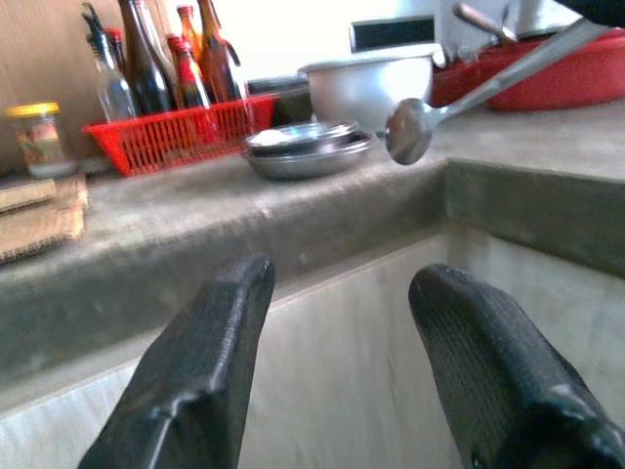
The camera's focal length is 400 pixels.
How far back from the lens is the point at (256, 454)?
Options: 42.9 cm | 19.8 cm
42.9 cm
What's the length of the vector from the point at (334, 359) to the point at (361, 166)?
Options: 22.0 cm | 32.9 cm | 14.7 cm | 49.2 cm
22.0 cm
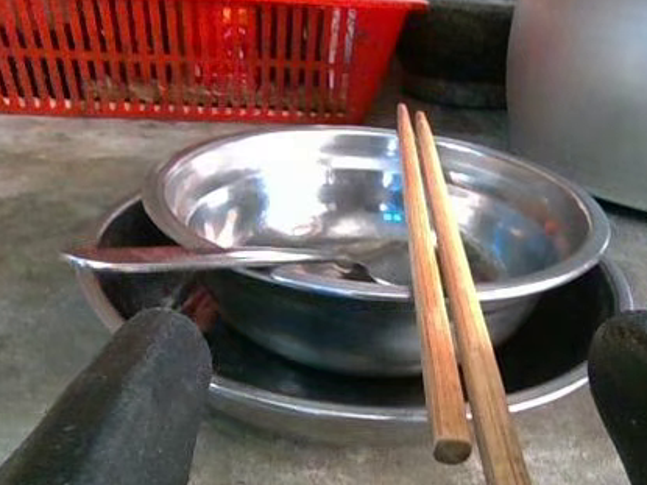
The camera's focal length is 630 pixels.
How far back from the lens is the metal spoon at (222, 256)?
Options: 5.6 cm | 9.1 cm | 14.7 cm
14.7 cm
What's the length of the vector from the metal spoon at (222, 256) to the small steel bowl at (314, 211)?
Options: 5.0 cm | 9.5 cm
9.5 cm
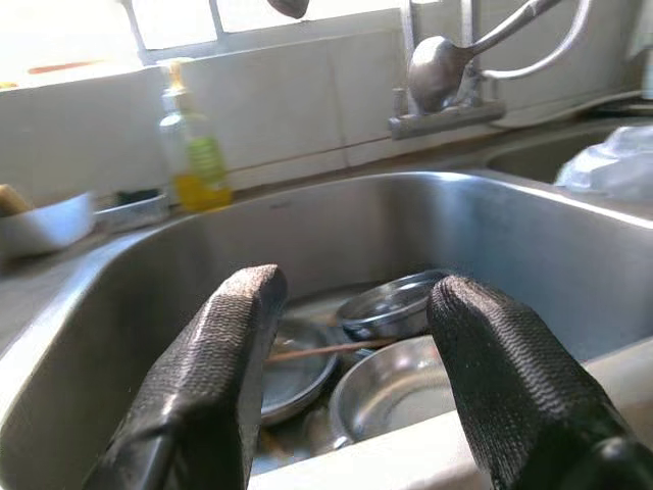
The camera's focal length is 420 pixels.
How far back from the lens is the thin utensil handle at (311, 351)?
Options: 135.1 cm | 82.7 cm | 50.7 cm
50.7 cm
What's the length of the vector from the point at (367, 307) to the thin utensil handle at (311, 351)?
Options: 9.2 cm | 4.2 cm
9.2 cm
